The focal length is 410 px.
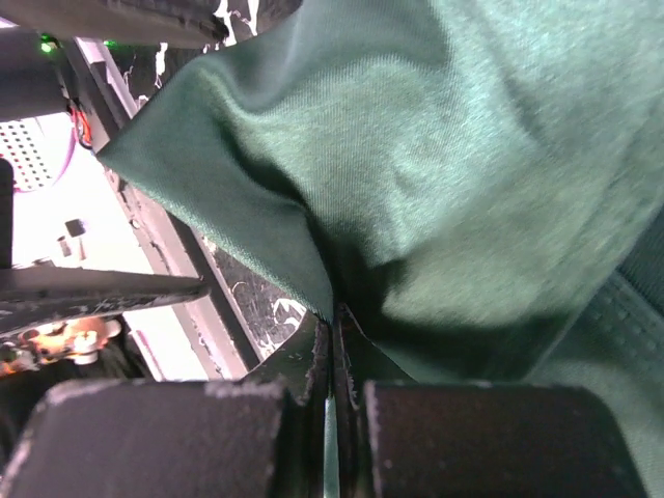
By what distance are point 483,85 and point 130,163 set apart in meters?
0.099

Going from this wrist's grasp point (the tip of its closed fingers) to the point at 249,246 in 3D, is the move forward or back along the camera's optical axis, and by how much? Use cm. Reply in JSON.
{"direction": "back", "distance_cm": 2.7}

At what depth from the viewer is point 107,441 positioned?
0.031 m

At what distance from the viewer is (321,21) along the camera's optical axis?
0.314ft

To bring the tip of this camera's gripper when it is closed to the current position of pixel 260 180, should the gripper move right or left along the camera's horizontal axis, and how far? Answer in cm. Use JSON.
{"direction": "left", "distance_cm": 2.2}

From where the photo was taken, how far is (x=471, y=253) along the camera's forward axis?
10.0cm

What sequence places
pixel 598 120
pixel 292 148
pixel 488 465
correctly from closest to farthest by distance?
pixel 488 465 → pixel 598 120 → pixel 292 148

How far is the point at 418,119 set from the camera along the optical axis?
95mm

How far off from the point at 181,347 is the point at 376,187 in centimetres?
38.5

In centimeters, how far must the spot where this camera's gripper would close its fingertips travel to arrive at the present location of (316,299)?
2.6

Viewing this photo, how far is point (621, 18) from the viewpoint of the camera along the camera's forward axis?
6.4cm

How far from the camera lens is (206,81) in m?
0.115

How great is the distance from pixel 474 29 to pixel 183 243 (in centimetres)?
25.6

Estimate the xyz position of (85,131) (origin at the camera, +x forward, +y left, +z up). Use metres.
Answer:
(0.338, 0.211, 0.103)

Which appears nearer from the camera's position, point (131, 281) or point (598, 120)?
point (598, 120)

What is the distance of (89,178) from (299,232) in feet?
1.366

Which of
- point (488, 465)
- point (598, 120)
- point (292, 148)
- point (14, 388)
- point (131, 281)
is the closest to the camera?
point (488, 465)

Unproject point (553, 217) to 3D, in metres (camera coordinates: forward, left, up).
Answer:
(0.084, -0.045, 0.008)

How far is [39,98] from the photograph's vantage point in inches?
11.91

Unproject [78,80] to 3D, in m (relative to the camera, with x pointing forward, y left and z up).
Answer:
(0.302, 0.194, 0.130)

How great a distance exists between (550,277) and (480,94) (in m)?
0.042

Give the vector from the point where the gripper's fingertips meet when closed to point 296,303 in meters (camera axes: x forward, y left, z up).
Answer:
(0.043, 0.017, -0.004)

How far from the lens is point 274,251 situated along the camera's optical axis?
0.410 feet

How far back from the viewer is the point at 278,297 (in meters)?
0.205

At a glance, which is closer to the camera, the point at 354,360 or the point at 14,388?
the point at 354,360

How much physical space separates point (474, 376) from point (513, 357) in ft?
0.052

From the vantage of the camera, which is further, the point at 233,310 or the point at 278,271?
the point at 233,310
